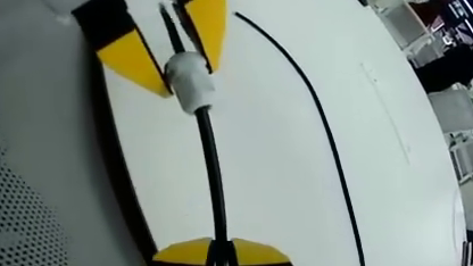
> At which pixel can you see the gland, and how far away, in millimeters? It may not be in the frame, in which case answer missing.
(188, 81), 106 millimeters
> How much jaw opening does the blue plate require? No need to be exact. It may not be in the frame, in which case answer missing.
missing
